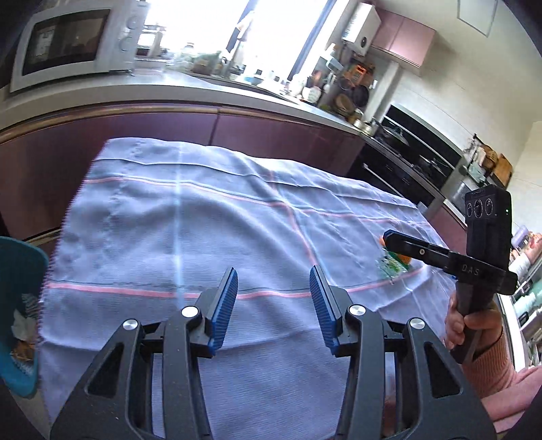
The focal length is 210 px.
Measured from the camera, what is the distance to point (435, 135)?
1.44 meters

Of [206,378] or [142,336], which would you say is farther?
[206,378]

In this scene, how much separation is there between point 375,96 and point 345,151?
2.909ft

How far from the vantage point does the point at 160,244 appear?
174 mm

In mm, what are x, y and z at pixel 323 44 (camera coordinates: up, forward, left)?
(1479, 1276, -423)

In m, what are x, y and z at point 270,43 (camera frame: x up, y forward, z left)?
(1.287, 1.139, 0.021)

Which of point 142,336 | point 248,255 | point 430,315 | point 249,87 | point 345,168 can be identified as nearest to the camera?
point 142,336

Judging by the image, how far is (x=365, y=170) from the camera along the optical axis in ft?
5.35

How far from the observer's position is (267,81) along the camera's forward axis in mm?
1196

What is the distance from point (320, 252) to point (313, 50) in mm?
1878

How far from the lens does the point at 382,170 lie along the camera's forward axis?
5.117 feet

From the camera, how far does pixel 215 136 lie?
2.015 ft

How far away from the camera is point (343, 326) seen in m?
0.07

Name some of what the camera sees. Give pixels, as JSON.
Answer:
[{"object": "teal trash bin", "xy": [17, 315]}]

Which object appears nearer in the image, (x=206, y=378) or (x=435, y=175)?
(x=206, y=378)

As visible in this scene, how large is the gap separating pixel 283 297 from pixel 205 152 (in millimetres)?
260

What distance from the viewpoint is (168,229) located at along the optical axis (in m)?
0.19

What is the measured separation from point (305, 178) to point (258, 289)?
10.66 inches
